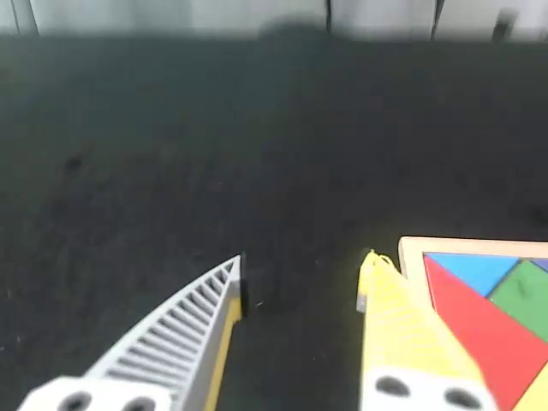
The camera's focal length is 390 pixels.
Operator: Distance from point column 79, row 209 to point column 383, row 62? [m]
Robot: 0.276 m
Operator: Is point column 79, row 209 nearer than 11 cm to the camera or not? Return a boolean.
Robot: false
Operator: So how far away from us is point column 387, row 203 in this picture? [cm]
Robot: 24.4 cm
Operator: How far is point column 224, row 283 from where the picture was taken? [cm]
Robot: 11.5 cm
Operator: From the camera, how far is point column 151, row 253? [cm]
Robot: 22.8 cm
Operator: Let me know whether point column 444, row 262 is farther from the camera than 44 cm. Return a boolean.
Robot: false
